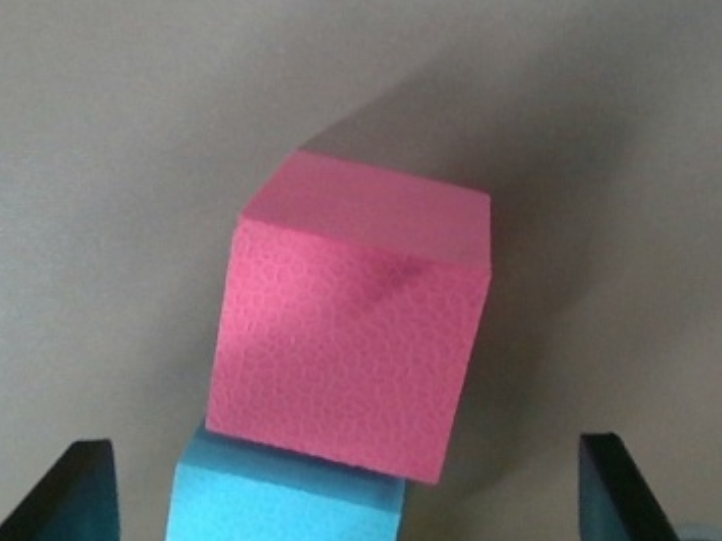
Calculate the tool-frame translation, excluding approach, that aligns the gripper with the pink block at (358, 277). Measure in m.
right by 0.001, up by 0.031
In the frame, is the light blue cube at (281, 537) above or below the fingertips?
below
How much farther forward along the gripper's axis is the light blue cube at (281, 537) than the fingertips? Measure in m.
0.033
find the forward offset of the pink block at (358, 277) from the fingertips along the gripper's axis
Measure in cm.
2.1
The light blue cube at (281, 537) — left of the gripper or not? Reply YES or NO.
YES
